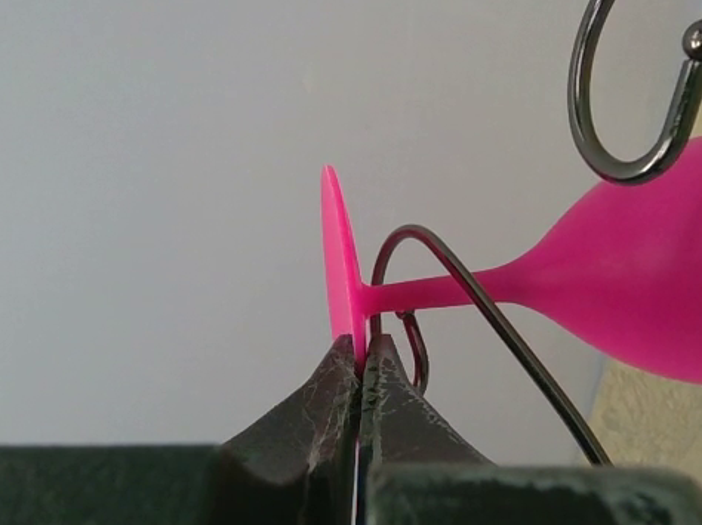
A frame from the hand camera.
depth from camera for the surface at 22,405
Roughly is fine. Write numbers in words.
thirty-nine centimetres

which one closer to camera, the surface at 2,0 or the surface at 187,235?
the surface at 2,0

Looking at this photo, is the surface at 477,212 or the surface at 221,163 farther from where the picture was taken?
the surface at 477,212

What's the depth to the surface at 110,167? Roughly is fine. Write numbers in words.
thirty-six centimetres

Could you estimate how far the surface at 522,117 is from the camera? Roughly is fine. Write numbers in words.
forty-two centimetres

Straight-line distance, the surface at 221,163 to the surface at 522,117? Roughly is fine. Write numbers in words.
twenty-two centimetres

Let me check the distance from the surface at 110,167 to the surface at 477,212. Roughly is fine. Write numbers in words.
twenty-six centimetres

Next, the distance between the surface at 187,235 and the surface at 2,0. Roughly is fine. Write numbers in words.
sixteen centimetres

